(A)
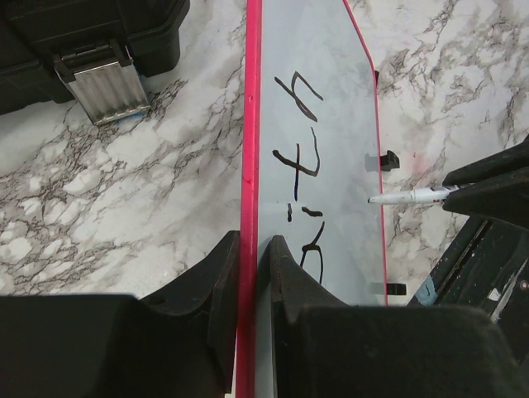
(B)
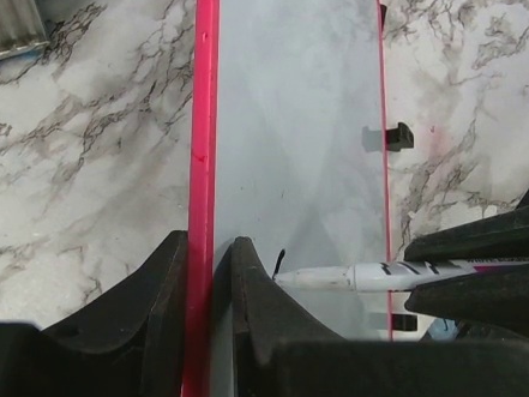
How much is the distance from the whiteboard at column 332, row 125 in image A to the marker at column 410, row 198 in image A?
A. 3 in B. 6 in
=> A
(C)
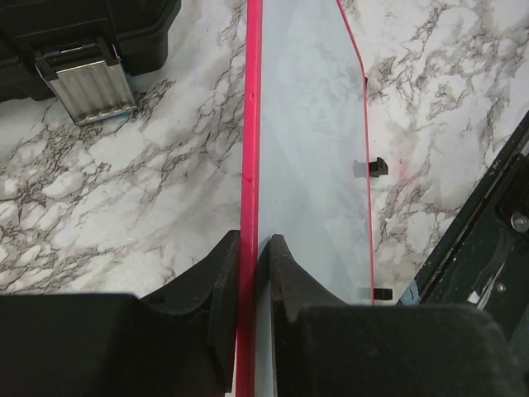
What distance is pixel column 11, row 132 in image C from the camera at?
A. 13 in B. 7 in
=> A
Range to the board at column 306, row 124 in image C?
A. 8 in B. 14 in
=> A
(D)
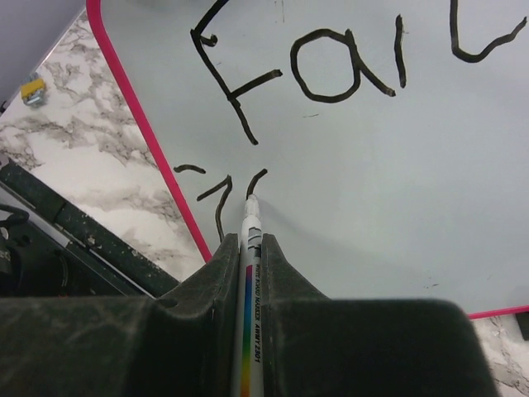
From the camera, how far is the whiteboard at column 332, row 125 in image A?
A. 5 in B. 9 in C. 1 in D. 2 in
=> B
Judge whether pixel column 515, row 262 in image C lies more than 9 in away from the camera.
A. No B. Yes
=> B
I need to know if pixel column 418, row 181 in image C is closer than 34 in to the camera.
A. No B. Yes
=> B
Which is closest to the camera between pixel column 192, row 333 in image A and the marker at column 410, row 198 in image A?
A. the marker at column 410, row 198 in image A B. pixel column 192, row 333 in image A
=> B
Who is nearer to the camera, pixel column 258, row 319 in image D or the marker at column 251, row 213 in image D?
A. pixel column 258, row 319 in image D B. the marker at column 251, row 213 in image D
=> A
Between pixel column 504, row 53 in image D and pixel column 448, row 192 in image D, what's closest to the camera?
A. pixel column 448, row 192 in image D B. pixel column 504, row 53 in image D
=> B
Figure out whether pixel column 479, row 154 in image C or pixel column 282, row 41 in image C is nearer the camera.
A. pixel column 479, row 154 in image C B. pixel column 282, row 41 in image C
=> B
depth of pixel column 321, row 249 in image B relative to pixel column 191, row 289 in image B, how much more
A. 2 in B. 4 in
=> B
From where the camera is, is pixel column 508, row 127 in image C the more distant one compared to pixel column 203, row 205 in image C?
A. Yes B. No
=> A
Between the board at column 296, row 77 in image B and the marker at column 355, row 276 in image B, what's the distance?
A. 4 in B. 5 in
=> A
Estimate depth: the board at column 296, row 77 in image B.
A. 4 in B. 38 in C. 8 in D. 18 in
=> C
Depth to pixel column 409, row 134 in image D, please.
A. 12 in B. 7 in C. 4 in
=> B
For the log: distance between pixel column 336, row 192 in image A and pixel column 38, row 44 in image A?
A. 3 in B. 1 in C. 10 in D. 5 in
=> C
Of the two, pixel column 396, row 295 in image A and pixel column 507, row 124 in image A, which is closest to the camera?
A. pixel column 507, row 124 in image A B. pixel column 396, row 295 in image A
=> B
